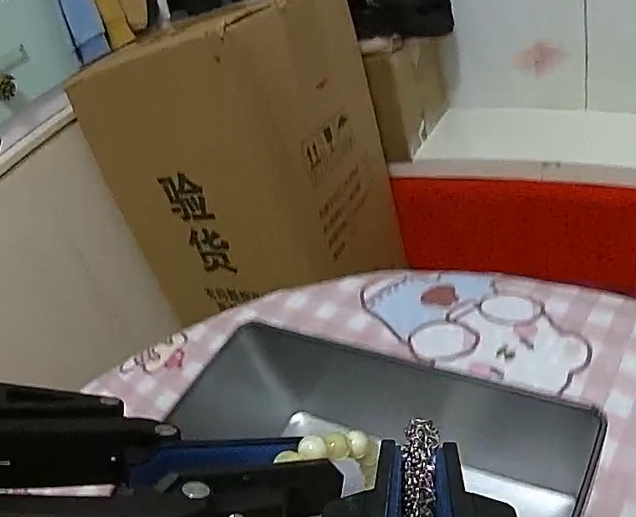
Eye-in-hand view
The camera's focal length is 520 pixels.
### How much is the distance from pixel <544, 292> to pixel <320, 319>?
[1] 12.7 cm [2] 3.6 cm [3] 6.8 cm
[1] 12.7 cm

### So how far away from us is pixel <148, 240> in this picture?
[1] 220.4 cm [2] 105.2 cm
[2] 105.2 cm

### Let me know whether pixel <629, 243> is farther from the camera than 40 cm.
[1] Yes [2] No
[1] Yes

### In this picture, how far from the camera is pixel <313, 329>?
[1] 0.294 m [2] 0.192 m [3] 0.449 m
[1] 0.294 m

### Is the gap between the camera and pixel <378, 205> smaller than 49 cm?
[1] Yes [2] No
[2] No

